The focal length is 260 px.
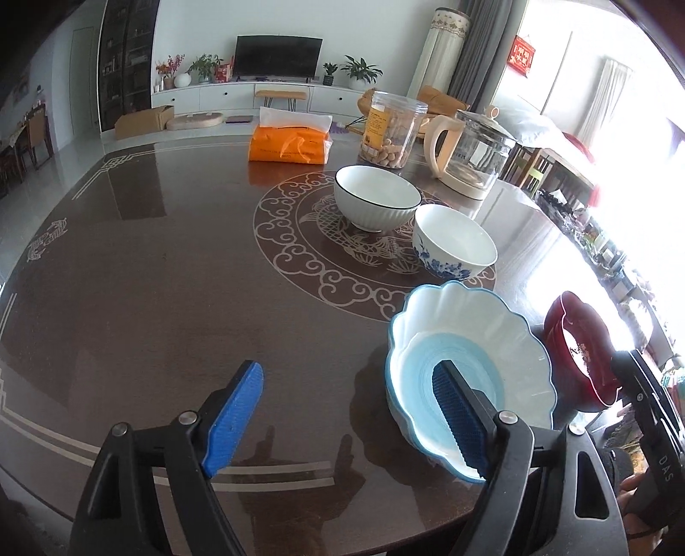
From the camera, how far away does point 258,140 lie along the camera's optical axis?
0.387 meters

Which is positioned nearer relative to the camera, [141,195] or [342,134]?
[141,195]

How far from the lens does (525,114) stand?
1.355 meters

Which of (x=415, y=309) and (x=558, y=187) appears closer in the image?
(x=415, y=309)

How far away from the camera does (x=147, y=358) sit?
0.175 meters

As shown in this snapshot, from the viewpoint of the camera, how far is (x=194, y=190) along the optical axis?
33.2 cm

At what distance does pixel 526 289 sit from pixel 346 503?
39.4 cm

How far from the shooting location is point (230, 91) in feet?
6.066

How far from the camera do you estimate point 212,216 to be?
0.990 ft

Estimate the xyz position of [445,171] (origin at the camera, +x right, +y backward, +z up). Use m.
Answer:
(0.221, -0.518, 0.276)

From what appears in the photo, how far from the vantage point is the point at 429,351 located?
0.233 metres

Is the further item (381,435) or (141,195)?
(141,195)

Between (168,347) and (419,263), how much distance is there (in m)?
0.295

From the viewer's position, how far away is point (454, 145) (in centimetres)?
46.6

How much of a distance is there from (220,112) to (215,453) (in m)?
2.988

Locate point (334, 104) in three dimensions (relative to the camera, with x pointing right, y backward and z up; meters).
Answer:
(-0.131, -2.222, 1.964)

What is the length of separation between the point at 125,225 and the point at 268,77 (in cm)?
276.6

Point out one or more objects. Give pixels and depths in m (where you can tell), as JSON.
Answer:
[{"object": "scalloped blue-and-white plate", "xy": [471, 372], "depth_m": 0.226}, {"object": "dark worktop", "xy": [171, 278], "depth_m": 0.230}, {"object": "nut jar", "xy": [392, 133], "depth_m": 0.447}, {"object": "glass kettle", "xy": [475, 154]}]
